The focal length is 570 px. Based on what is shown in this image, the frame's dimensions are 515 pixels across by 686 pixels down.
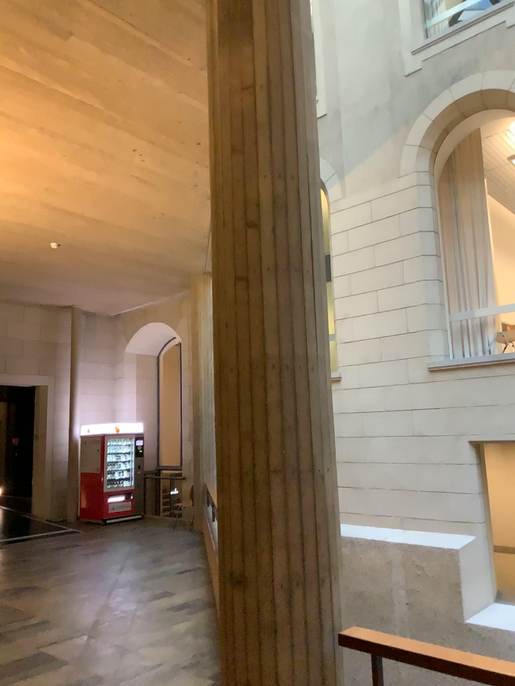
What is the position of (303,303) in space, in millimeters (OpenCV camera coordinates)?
(203, -142, 2473)

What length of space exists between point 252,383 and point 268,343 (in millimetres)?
182

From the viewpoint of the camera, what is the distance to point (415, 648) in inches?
78.6

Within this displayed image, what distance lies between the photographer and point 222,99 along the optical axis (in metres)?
2.68

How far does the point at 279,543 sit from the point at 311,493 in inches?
9.3

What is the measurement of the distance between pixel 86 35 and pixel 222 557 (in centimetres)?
392

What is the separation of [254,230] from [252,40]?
93 centimetres

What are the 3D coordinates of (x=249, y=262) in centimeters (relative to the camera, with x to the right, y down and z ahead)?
(-3, -32, 250)

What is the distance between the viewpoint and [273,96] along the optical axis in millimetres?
2625

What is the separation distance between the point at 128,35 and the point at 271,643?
4.28 meters

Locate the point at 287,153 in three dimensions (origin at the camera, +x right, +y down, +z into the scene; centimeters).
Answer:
(14, -83, 260)

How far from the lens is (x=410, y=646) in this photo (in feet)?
6.63

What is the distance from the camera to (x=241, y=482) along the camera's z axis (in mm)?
2383

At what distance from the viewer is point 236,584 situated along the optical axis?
91.8 inches

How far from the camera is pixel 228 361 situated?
245 centimetres

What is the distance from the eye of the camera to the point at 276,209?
99.3 inches

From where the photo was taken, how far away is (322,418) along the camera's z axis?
2426 millimetres
